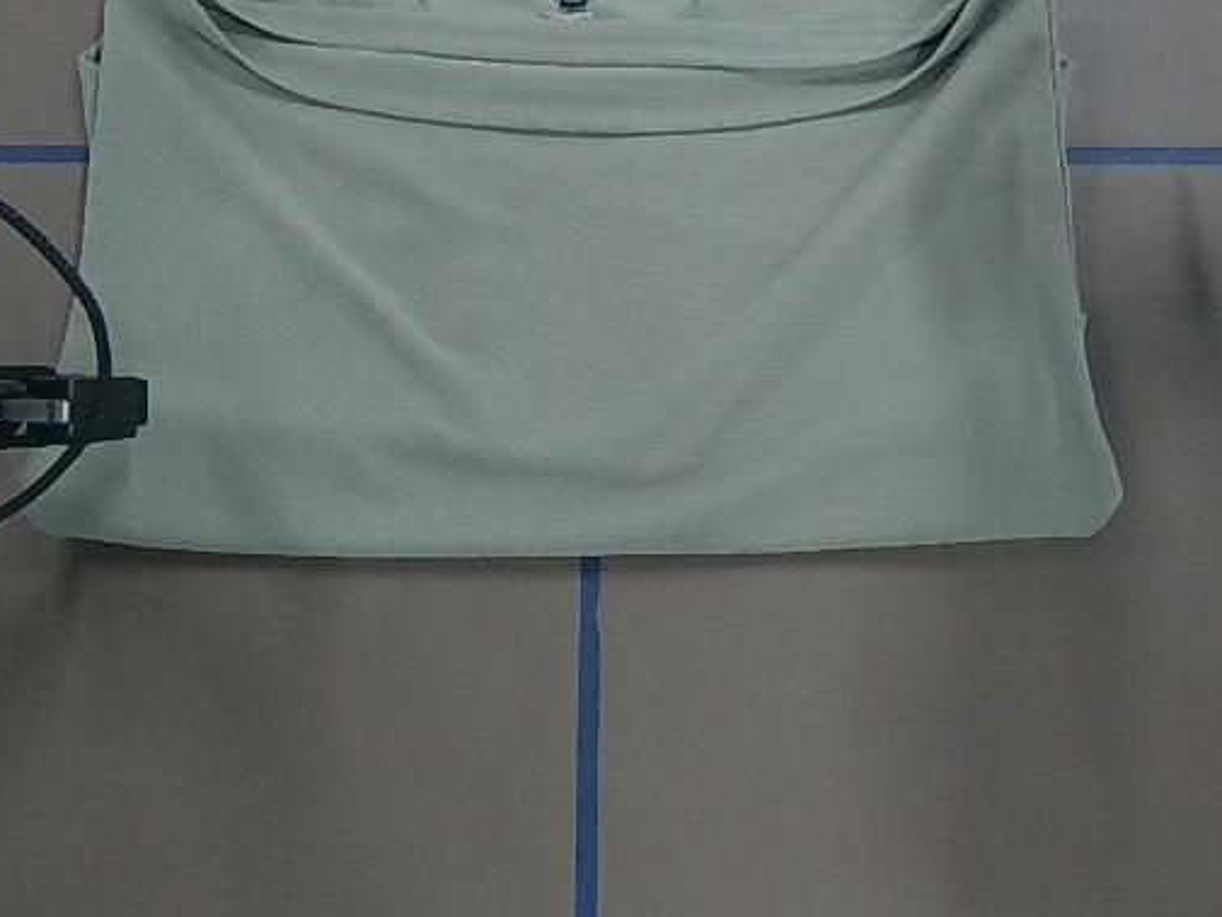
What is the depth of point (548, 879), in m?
0.76
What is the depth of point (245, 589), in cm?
81.6
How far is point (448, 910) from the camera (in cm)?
76.2
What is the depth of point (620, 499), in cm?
82.1
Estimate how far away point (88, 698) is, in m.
0.79
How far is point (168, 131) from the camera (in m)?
0.88
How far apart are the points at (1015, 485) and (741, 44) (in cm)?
27.8
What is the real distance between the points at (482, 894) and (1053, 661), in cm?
28.9
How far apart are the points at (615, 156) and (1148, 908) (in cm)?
44.8
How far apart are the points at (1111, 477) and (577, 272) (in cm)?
28.1
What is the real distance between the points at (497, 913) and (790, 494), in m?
0.24
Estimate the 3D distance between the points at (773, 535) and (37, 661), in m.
0.35
